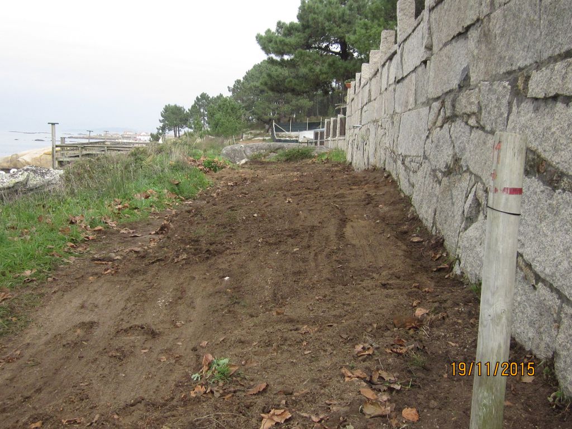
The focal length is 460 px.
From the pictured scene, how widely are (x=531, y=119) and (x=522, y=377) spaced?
4.42ft

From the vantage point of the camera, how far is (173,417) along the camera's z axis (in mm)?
2416

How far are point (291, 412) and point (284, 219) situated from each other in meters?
3.75

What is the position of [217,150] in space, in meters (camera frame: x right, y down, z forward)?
(-3.19, -2.96, 21.34)

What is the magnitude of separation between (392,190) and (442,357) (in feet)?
12.9

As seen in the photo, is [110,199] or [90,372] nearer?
[90,372]

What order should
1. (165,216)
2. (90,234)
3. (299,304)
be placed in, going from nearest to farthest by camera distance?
(299,304), (90,234), (165,216)

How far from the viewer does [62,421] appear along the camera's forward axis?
2535mm

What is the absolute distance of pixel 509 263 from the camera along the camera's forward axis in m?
1.56

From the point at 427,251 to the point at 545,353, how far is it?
6.36 ft

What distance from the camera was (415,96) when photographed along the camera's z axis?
18.0ft

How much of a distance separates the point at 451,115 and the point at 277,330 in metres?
2.41

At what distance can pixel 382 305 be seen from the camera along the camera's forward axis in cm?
327

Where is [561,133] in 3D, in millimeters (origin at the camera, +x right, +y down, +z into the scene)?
(1300, -382, 2182)

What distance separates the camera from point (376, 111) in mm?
8664

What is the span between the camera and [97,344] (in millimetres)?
3426

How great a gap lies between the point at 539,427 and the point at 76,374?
8.80 feet

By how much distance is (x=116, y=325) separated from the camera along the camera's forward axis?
3711 millimetres

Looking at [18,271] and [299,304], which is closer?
[299,304]

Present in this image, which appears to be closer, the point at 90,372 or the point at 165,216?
the point at 90,372

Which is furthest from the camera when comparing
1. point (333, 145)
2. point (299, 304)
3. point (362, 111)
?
point (333, 145)

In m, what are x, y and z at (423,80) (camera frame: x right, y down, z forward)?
(1.53, -1.49, 5.12)

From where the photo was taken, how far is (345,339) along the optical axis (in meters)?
2.90
